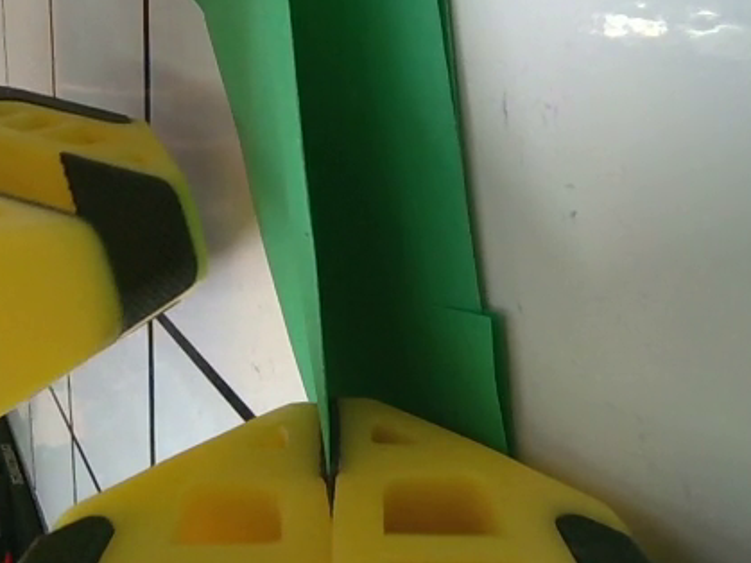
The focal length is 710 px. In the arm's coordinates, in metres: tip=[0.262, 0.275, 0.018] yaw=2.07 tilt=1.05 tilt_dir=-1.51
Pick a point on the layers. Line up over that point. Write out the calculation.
Layers: at (353, 101)
Where the gripper would land: (394, 422)
Error right in the image: about -0.002 m
Error up in the image: about 0.044 m
Image right, in the arm's axes = (cos(yaw), sin(yaw)) = (cos(2.07), sin(2.07)) = (-0.479, 0.878)
Image up, in the arm's axes = (-sin(yaw), cos(yaw)) = (-0.878, -0.479)
Move = error right * image right + error up * image up = -0.002 * (-0.479, 0.878) + 0.044 * (-0.878, -0.479) = (-0.038, -0.023) m
Target = tip + move = (0.262, 0.275) + (-0.038, -0.023) = (0.224, 0.252) m
Length of the move = sqrt((-0.038)^2 + (-0.023)^2) = 0.044 m
Lined up to begin with (within 0.02 m)? 0.044 >= 0.02, so no
